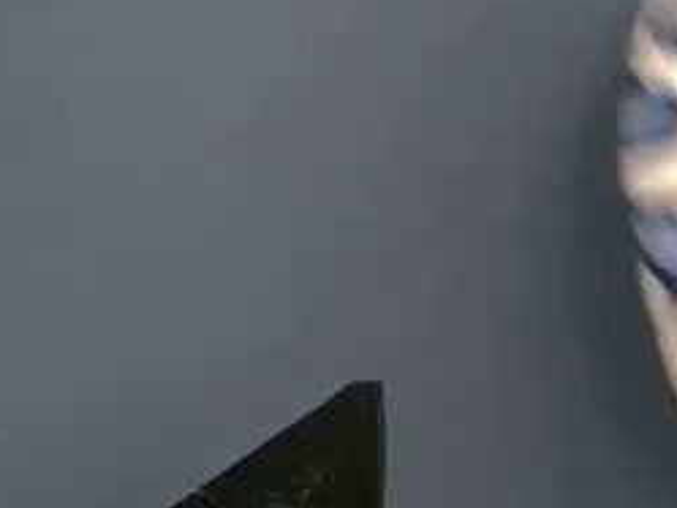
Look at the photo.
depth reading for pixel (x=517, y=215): 19.6 centimetres
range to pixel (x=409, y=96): 19.5 centimetres
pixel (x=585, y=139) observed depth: 20.7 centimetres
